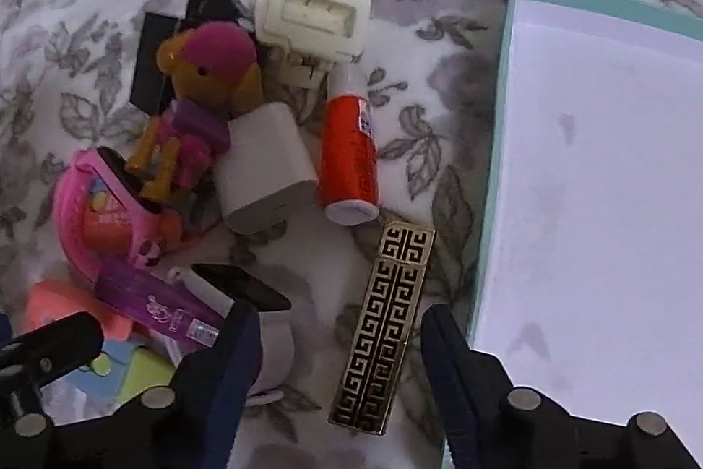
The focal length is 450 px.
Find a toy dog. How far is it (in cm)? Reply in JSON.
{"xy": [199, 100], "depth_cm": 17.3}
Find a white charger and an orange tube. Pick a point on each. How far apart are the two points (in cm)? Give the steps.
White charger: at (264, 173), depth ≈ 17.3 cm
Orange tube: at (350, 151), depth ≈ 17.2 cm
Offset across the image ≈ 3.5 cm
Depth offset = 17.3 - 17.2 = 0.1 cm
Distance = √(offset across the image² + depth offset²) = √(3.5² + 0.1²) = 3.5 cm
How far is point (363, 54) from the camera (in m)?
0.217
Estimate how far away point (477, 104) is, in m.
0.195
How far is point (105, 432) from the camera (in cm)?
6.7
